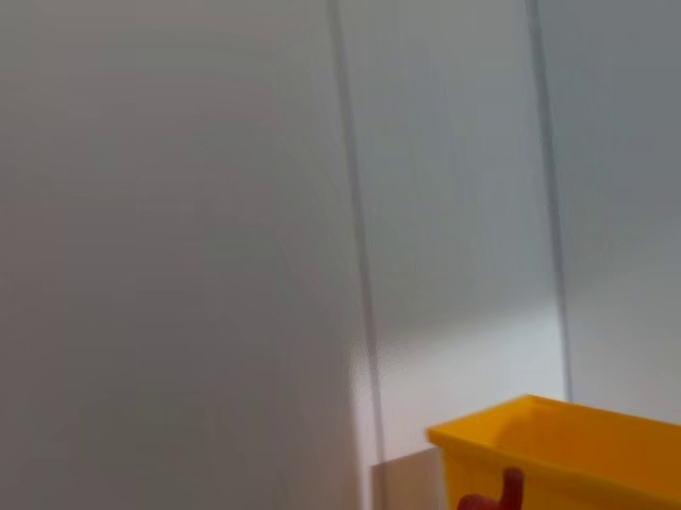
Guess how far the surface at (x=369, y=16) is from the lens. Approximately 54.5 centimeters
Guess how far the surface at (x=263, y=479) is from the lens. Approximately 43.8 centimeters
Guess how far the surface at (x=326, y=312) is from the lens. Approximately 49.0 centimeters
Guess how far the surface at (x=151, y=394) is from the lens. Approximately 37.5 centimeters
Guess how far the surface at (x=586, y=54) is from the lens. Approximately 78.2 centimeters
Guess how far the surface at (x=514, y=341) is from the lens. Approximately 72.8 centimeters
